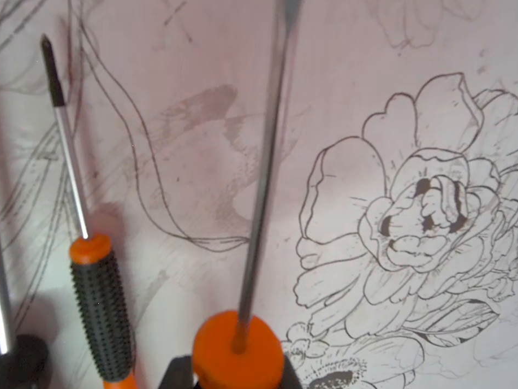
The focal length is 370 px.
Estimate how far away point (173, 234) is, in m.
0.12
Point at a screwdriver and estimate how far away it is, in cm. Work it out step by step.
Position in the image: (93, 258)
Edges: (70, 247), (109, 239)
Apparent size = √((109 − 70)² + (247 − 239)²) = 40 px
Physical size ≈ 1.0 cm
Depth = focal length × physical size / apparent size = 370 × 1.0 / 40 = 9.2 cm
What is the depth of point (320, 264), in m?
0.14
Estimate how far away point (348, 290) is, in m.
0.15
